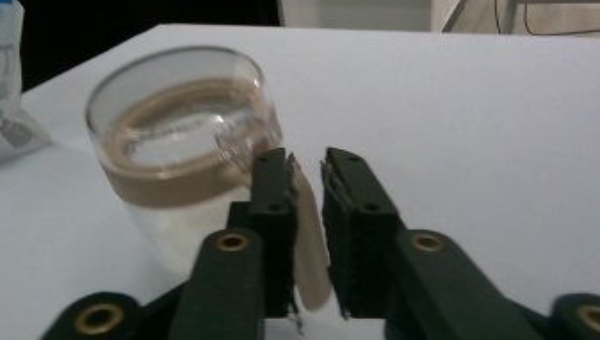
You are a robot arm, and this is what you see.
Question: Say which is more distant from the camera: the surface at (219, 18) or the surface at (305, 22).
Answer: As for the surface at (219, 18) and the surface at (305, 22), the farther away is the surface at (305, 22).

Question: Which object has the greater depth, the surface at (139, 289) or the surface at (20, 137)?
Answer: Comparing the surface at (139, 289) with the surface at (20, 137), the object at greater depth is the surface at (20, 137).

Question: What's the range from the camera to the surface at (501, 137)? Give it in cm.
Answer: Looking through the camera, the surface at (501, 137) is about 27.6 cm away.

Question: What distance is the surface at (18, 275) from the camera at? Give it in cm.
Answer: The z-distance from the camera to the surface at (18, 275) is 23.6 cm.

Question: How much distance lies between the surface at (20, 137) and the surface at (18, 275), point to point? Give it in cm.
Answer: The distance separating the surface at (20, 137) and the surface at (18, 275) is roughly 16.6 cm.

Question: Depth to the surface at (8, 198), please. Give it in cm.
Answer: The surface at (8, 198) appears at a camera distance of 30.1 cm.

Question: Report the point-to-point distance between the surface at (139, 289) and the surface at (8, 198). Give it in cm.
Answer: The distance of the surface at (139, 289) from the surface at (8, 198) is about 17.7 cm.

